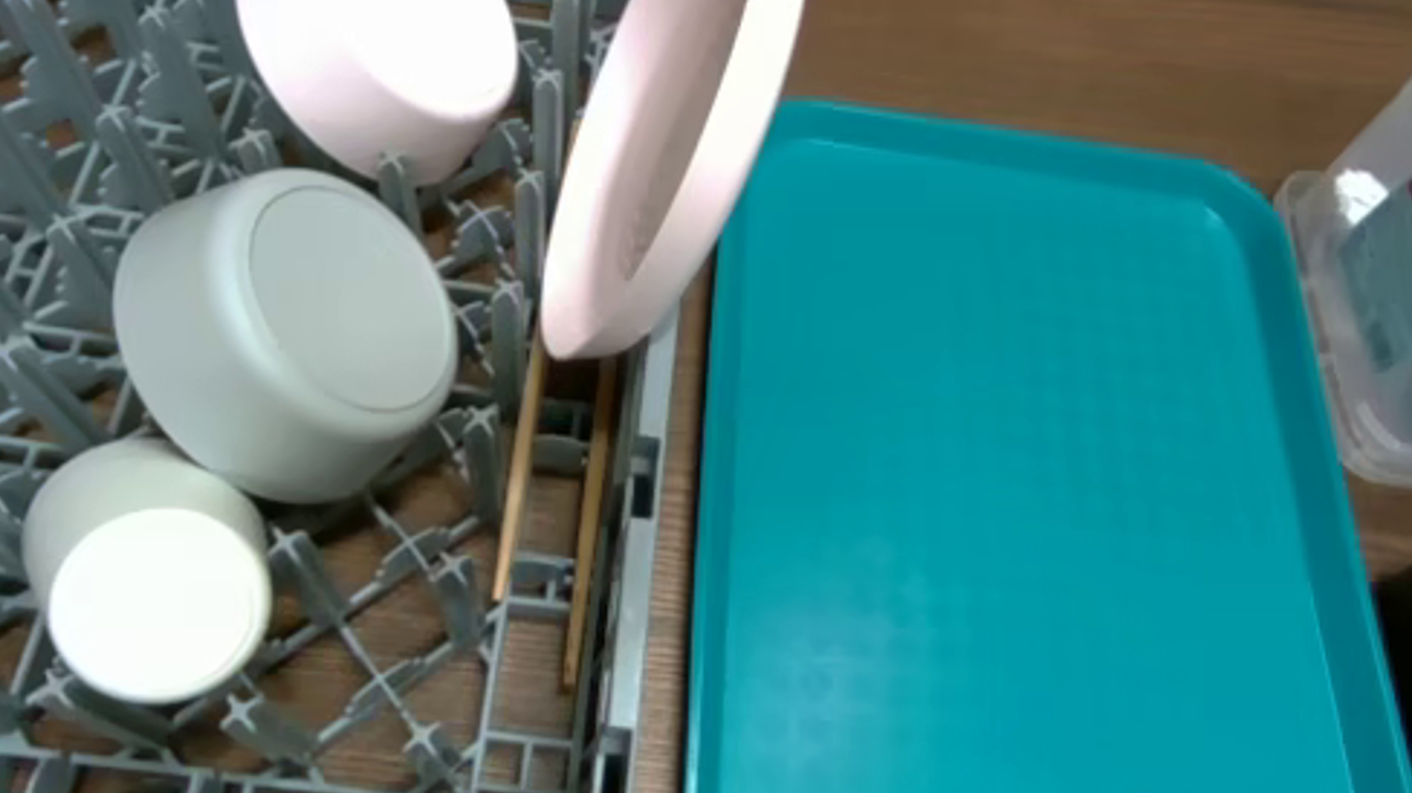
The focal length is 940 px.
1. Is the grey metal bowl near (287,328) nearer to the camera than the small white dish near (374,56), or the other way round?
The grey metal bowl sits closer.
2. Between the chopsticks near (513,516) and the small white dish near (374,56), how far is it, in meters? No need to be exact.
Approximately 0.18m.
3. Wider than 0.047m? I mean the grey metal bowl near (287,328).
yes
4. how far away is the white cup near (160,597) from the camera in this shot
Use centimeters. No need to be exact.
It's 26cm away.
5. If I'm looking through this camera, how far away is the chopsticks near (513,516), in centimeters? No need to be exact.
The camera is 38cm from the chopsticks near (513,516).
